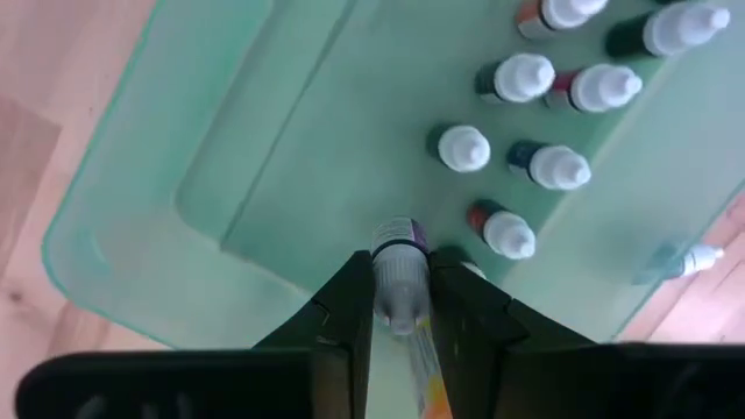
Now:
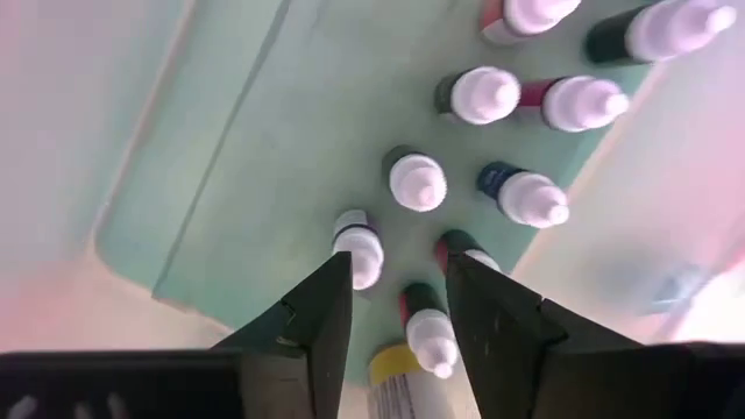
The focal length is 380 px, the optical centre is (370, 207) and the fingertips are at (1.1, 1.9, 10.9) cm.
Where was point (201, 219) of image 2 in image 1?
[267, 184]
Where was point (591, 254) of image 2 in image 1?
[602, 224]
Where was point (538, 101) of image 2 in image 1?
[566, 86]
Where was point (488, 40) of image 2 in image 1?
[523, 34]
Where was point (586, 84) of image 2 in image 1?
[609, 69]
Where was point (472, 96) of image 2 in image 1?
[515, 76]
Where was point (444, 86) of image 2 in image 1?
[485, 71]
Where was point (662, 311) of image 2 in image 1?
[647, 282]
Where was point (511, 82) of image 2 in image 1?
[548, 66]
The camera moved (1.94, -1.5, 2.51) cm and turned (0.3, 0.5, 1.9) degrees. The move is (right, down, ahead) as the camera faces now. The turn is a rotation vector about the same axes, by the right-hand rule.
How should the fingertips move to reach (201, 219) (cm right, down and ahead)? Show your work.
Same point in image 1: (267, 184)
Lens distortion: small
Without the rotation = (267, 184) rotated by (-0.3, -0.5, -1.9) degrees = (263, 189)
Shift in x = 263 - 201 = 62 px
Pixels from centre = 263 - 370 = -107 px
Depth = (focal length · move right - pixels from centre · move ahead) / shift = (380 · 1.94 - (-107) · 2.51) / 62 = (737.2 - (-268.57)) / 62 = 1005.77 / 62 = 16.2 cm
Right of the camera = (x - centre x) · depth / focal length = (201 - 370) · 16.2 / 380 = -7.2 cm
Down from the camera = (y - centre y) · depth / focal length = (219 - 207) · 16.2 / 380 = 0.5 cm
From the fingertips = (right, down, depth) - fingertips = (-7.2, 0.5, 16.2) - (1.1, 1.9, 10.9) = (-8.3, -1.4, 5.3) cm
If I closed now, would that point be between the fingertips? no
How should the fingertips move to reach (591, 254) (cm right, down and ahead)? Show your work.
Same point in image 1: (602, 224)
Lens distortion: small
Without the rotation = (602, 224) rotated by (-0.3, -0.5, -1.9) degrees = (598, 218)
Shift in y = 218 - 254 = -36 px
Pixels from centre = 218 - 207 = 11 px
Depth = (focal length · move down - pixels from centre · move ahead) / shift = (380 · (-1.5) - 11 · 2.51) / (-36) = (-570 - 27.61) / (-36) = -597.61 / (-36) = 16.6 cm
Right of the camera ≈ 9.8 cm
Down from the camera ≈ 2.1 cm
From the fingertips = (right, down, depth) - fingertips = (9.8, 2.1, 16.6) - (1.1, 1.9, 10.9) = (8.7, 0.2, 5.7) cm
If I closed now, would that point be between the fingertips? no
